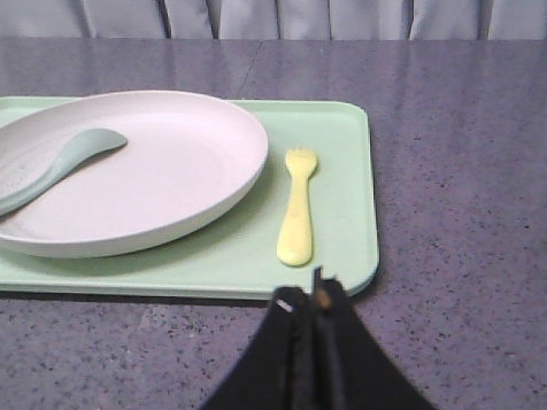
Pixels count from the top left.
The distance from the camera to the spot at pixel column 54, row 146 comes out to 48.4 centimetres.
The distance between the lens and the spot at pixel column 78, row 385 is 29.2 centimetres.
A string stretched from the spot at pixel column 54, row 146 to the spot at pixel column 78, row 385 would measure 25.3 centimetres.
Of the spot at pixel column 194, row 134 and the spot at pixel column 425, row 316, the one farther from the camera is the spot at pixel column 194, row 134.
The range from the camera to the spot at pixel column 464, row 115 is 53.0 centimetres.
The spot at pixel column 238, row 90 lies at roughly 60.7 centimetres from the camera.
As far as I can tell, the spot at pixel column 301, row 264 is 35.6 centimetres from the camera.
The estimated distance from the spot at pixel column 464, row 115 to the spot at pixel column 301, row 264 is 27.0 centimetres.
